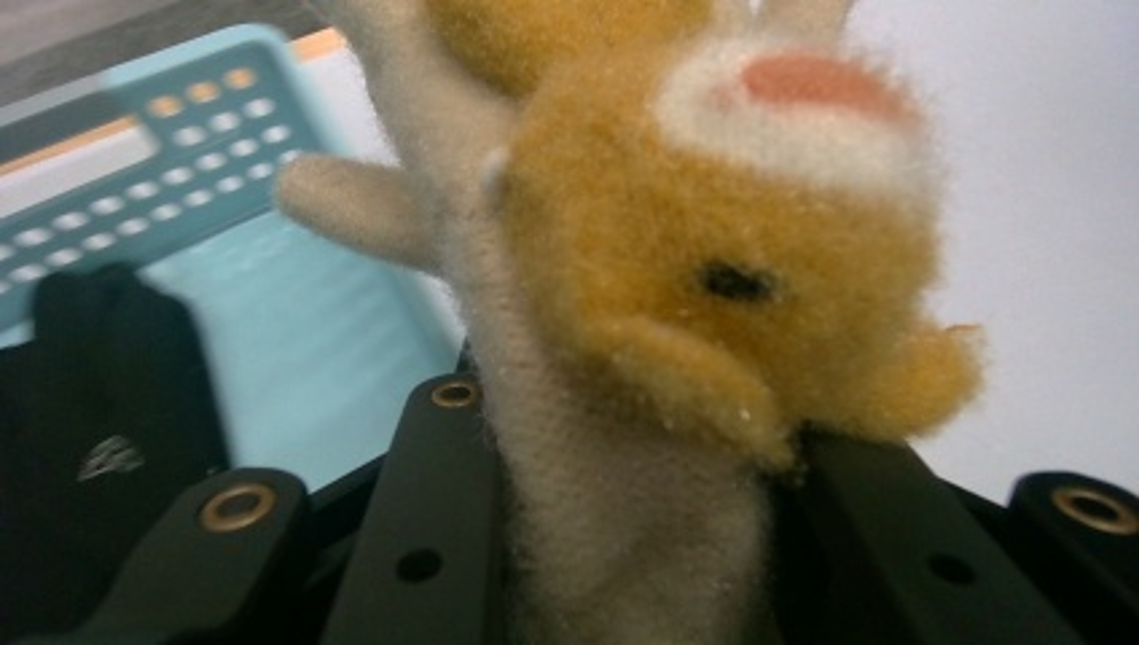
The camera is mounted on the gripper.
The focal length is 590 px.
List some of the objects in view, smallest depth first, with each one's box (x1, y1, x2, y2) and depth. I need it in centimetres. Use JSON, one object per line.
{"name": "black glove", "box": [0, 266, 228, 642], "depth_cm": 21.2}
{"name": "light blue plastic basket", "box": [0, 27, 457, 489], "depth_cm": 25.8}

